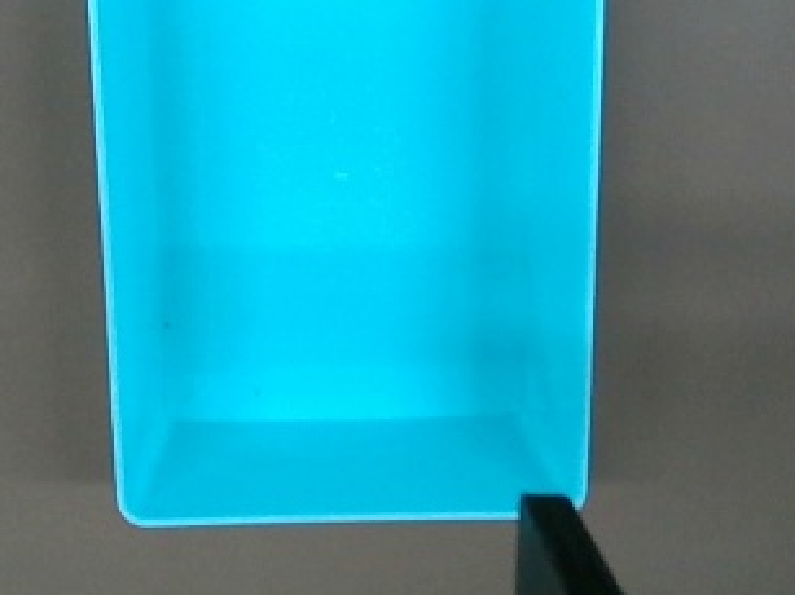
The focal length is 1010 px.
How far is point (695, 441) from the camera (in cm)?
60.3
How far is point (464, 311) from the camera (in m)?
0.59
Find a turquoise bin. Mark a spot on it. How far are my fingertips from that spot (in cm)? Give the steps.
Where the fingertips would meet: at (233, 516), depth ~ 16.4 cm
Turquoise bin: at (348, 71), depth ~ 56.5 cm
Forward = object depth - fingertip depth = 56.5 - 16.4 = 40.1 cm
Right of the fingertips ~ 3.8 cm
Down from the fingertips ~ -10.5 cm
Total distance = sqrt(forward**2 + right**2 + down**2) = sqrt(40.1**2 + 3.8**2 + (-10.5)**2) = 41.6 cm
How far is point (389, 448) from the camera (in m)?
0.56
